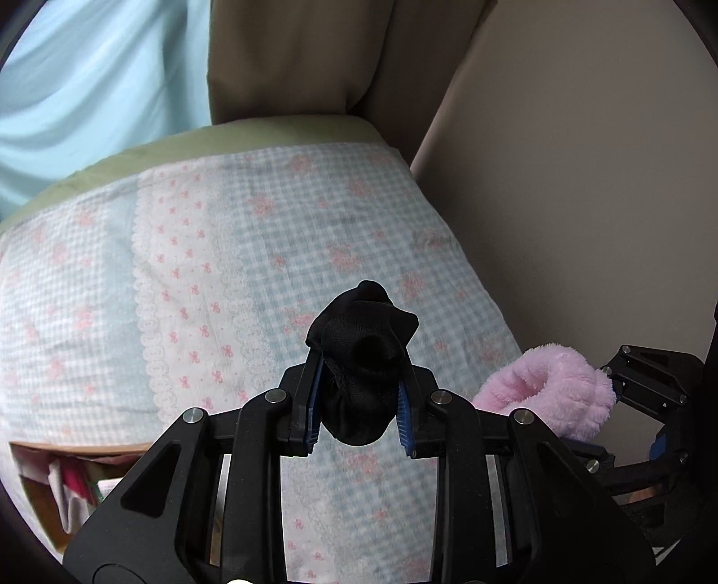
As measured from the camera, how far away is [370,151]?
53.4cm

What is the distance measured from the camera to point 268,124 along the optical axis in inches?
20.65

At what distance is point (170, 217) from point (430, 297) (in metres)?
0.44

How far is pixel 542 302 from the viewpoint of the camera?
0.50 metres

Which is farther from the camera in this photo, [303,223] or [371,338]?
[303,223]

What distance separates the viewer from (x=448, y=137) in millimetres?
622

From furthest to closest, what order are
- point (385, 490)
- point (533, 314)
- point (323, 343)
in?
point (533, 314) → point (385, 490) → point (323, 343)

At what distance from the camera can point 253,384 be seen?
0.30 m

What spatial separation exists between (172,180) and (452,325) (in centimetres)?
53.4

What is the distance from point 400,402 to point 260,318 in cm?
29.4

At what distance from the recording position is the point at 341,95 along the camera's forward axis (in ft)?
1.78

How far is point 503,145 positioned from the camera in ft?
1.60

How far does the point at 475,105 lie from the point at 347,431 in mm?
671

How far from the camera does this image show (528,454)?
49 millimetres

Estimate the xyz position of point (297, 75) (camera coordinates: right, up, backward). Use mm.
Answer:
(-131, 421, -463)

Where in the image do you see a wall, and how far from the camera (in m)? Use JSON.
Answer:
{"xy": [584, 157], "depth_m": 0.335}

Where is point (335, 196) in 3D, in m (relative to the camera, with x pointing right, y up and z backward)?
(-0.041, 0.133, -0.460)

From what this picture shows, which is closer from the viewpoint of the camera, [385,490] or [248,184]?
[385,490]
